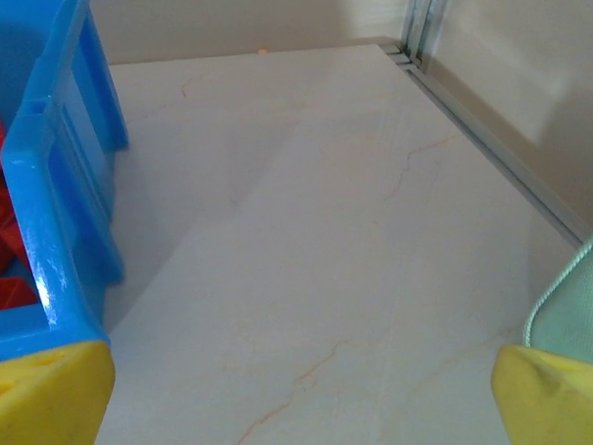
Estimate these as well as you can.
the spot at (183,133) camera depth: 13 in
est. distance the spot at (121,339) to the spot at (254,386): 3 in
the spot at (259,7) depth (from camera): 18 in
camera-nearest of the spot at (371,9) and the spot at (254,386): the spot at (254,386)
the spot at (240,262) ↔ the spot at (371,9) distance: 16 in
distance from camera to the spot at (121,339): 8 in
